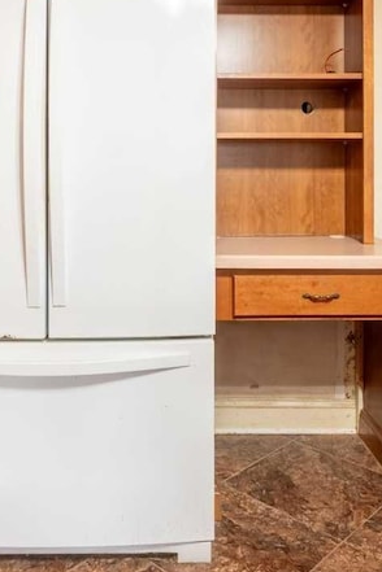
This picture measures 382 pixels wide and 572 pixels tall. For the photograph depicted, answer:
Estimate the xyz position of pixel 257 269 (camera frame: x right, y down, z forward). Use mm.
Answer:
(222, -67, 2056)

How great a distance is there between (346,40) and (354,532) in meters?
1.93

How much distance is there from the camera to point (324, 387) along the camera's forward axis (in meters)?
2.90

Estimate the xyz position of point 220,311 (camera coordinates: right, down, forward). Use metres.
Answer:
(0.10, 0.08, 2.08)

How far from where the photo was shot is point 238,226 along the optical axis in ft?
8.75

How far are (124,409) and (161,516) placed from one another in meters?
0.34

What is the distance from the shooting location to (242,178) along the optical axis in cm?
264

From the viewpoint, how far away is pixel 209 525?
6.26 ft

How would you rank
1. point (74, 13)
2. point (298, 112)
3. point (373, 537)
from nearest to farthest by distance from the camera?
point (74, 13)
point (373, 537)
point (298, 112)

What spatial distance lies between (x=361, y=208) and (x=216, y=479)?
48.5 inches

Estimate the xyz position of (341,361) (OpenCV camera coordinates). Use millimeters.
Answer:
(680, 327, 2874)

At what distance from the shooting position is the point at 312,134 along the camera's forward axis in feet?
7.71

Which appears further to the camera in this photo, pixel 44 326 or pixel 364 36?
pixel 364 36

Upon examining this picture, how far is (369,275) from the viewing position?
210 cm

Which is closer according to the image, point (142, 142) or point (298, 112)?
point (142, 142)

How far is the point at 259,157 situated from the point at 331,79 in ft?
1.51

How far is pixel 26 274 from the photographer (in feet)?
5.54

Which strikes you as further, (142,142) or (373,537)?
(373,537)

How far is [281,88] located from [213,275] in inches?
47.6

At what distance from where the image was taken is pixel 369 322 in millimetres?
2743

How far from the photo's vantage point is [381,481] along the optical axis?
8.20ft

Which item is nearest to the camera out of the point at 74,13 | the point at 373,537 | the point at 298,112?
the point at 74,13

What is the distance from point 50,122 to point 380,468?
192 cm
